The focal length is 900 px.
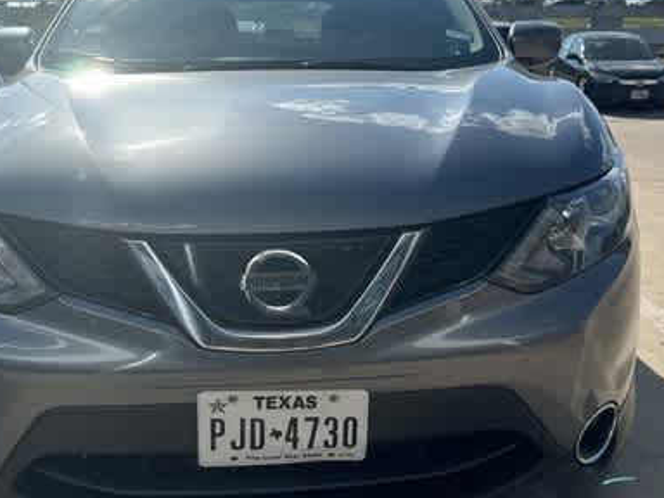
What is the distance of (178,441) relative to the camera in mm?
1748

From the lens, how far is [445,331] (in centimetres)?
173

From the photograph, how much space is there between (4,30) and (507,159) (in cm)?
241

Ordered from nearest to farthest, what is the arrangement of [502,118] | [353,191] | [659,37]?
[353,191] → [502,118] → [659,37]

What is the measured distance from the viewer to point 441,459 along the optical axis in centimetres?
185

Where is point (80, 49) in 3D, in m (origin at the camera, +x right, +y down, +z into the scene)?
(-0.80, -0.63, 2.87)

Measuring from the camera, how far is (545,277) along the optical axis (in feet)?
6.02

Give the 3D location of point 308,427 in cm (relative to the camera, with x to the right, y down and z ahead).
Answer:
(-5, 35, 175)

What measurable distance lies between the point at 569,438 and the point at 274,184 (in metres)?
0.81

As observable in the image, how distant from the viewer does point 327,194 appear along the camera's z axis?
1.77 meters

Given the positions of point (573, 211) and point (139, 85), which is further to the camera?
point (139, 85)

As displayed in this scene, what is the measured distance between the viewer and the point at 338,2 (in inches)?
122

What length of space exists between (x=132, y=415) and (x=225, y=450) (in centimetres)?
19

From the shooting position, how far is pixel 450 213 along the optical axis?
5.83 feet

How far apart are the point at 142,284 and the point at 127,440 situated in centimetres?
31

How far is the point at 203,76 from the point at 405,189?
951mm

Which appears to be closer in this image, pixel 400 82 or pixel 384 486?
pixel 384 486

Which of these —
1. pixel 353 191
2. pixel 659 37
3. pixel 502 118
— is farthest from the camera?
pixel 659 37

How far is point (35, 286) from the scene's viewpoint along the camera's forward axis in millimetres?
1786

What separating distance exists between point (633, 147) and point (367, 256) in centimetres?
958

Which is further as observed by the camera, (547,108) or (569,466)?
(547,108)

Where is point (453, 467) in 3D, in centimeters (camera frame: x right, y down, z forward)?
(25, 45, 184)

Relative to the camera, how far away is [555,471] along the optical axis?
187 cm
